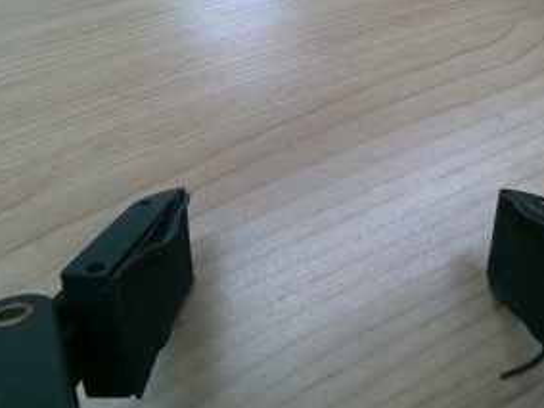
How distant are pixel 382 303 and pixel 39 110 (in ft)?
0.387

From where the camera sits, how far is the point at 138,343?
0.068 m

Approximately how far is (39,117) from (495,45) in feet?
0.496

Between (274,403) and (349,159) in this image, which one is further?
(349,159)

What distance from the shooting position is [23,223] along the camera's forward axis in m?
0.116

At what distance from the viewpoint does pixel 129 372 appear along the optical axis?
0.066 metres

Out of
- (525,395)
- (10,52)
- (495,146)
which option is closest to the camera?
(525,395)

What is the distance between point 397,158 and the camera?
11.7 centimetres

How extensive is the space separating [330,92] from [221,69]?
0.122 ft

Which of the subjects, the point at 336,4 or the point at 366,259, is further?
the point at 336,4

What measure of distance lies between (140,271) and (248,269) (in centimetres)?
4.0

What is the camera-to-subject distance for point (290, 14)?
14.8 cm

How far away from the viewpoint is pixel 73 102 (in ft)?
0.441

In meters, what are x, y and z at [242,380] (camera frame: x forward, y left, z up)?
(0.094, 0.006, -0.039)

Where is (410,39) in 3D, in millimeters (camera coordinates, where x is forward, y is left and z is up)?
(138, -48, 57)

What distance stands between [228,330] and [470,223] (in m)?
0.067

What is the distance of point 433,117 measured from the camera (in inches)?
4.83

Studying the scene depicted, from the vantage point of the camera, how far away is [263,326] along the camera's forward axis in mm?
99

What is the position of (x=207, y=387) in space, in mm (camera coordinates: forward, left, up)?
(93, 14, -40)

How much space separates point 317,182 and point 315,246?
1.9cm

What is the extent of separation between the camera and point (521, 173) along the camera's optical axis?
11.2 centimetres

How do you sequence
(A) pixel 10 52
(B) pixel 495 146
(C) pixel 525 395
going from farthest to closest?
(A) pixel 10 52
(B) pixel 495 146
(C) pixel 525 395
